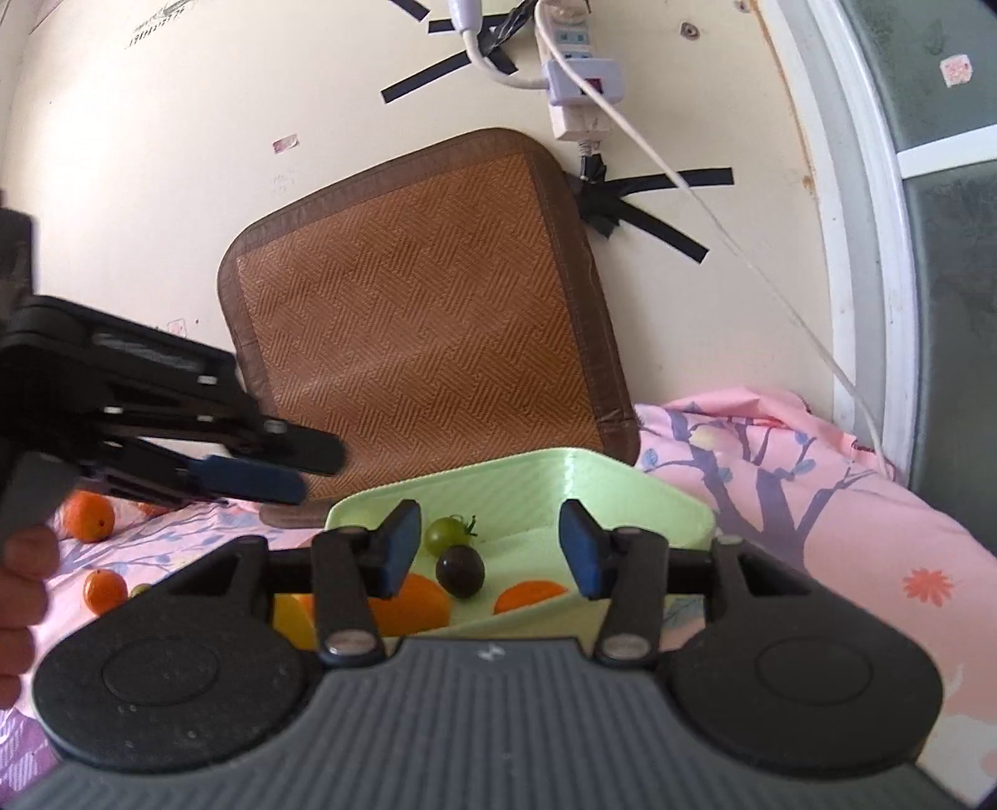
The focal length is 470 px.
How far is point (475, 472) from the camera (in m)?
0.313
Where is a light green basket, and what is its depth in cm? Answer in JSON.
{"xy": [561, 462], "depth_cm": 31.5}
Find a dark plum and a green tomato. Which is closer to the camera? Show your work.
Dark plum: pixel (460, 571), depth ≈ 23.9 cm
Green tomato: pixel (446, 533), depth ≈ 27.9 cm
Depths: 23.9 < 27.9
Closer: dark plum
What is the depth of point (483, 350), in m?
0.422
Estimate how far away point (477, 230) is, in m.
0.405
